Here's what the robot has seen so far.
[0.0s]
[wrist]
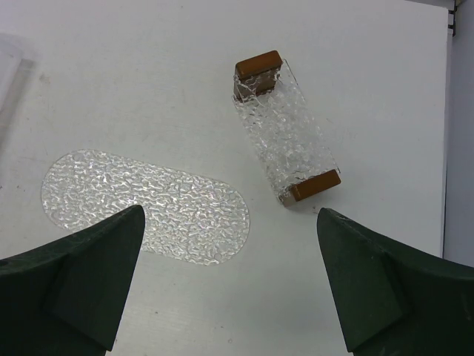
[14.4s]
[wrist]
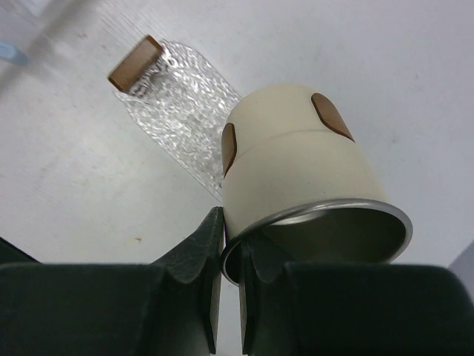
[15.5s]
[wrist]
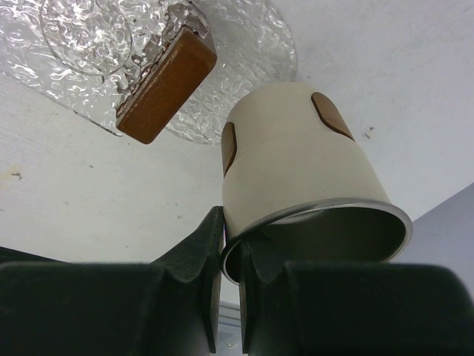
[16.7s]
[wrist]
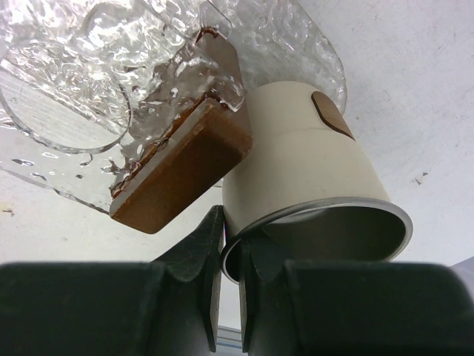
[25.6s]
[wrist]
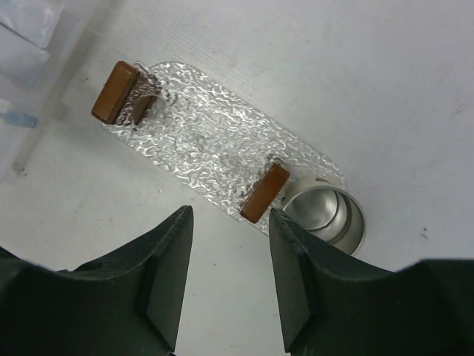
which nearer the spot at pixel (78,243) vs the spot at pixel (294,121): the spot at pixel (294,121)
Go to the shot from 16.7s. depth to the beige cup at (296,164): 10.6 cm
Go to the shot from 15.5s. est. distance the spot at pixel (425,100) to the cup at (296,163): 22.1 cm
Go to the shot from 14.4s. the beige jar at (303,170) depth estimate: 10.3 cm
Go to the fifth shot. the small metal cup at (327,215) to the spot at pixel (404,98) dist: 15.4 cm
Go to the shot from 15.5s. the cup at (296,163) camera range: 10.7 cm
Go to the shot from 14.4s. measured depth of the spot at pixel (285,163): 10.8 cm
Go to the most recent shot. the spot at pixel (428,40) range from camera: 30.5 cm
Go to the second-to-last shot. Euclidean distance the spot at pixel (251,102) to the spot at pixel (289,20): 4.2 cm
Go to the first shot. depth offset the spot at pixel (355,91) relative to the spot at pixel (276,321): 7.1 cm
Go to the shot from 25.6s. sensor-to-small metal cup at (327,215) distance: 34.3 cm
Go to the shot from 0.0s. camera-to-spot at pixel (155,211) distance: 40.2 cm
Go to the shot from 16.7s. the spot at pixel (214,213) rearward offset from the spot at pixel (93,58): 5.5 cm
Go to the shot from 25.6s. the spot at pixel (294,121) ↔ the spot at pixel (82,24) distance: 27.4 cm
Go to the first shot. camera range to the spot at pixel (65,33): 45.6 cm
